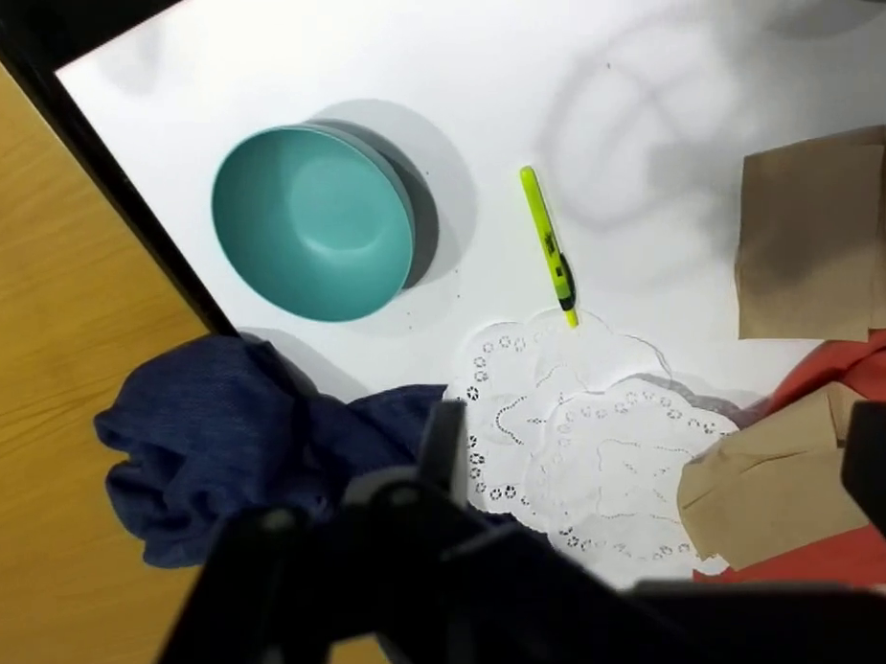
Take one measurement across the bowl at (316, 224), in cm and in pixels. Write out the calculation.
True size ≈ 16.7 cm
Edge pixels: (305, 123), (321, 321)
Size in the image = √((321 - 305)² + (321 - 123)²) = 199 px
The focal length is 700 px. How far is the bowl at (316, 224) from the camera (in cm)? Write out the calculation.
Distance = focal length · true size / size in the image = 700 · 16.7 / 199 = 58.7 cm
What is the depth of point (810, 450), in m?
0.67
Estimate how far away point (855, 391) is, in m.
0.65
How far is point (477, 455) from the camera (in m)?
0.76
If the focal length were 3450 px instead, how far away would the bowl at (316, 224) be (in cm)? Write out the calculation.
Distance = focal length · true size / size in the image = 3450 · 16.7 / 199 = 289.5 cm
